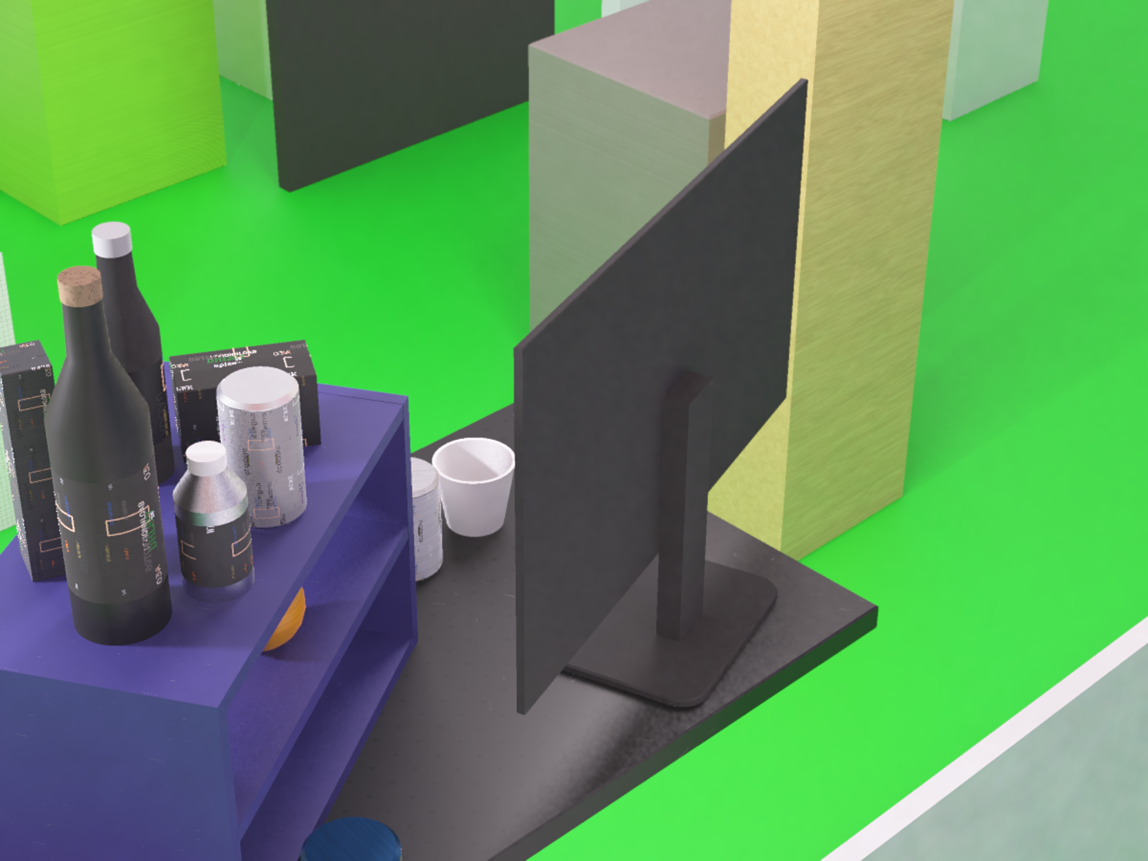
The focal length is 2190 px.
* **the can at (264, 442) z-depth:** 1.76 m
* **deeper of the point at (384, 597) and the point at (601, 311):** the point at (384, 597)
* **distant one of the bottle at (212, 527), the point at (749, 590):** the point at (749, 590)
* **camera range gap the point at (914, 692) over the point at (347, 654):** 1.23 m
